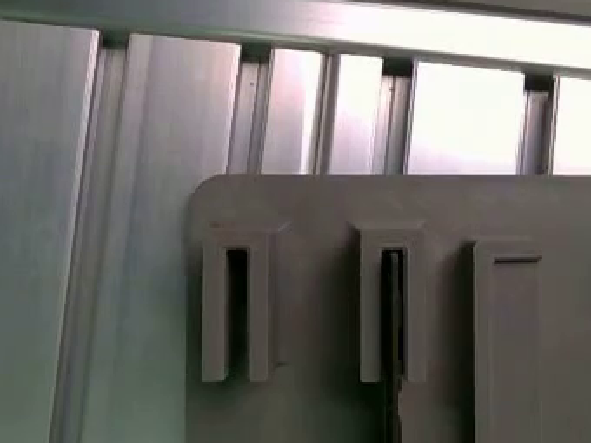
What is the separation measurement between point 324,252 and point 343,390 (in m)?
0.036

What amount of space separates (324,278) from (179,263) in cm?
4.0

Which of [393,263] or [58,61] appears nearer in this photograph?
[393,263]

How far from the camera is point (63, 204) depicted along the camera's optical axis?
0.633 feet

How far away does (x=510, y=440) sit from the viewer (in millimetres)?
170

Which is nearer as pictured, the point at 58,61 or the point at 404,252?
the point at 404,252

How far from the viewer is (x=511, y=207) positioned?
0.590 feet

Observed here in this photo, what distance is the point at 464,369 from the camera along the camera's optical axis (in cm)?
17.9

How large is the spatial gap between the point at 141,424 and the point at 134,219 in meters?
0.055

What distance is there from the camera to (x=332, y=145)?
189mm

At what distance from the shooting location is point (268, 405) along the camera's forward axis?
0.602ft

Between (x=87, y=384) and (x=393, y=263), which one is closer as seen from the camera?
(x=393, y=263)

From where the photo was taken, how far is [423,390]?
0.181 metres

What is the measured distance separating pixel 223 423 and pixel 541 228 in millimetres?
99

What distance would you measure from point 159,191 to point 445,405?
96 mm

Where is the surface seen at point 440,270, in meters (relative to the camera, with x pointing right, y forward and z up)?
(0.038, 0.180, -0.013)

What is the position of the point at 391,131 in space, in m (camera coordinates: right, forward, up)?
(0.027, 0.189, 0.025)

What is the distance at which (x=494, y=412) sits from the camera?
170mm

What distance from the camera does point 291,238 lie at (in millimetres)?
183

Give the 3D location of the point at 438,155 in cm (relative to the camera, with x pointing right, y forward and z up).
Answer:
(3.9, 18.7, 1.8)

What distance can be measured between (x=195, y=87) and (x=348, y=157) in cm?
4.6
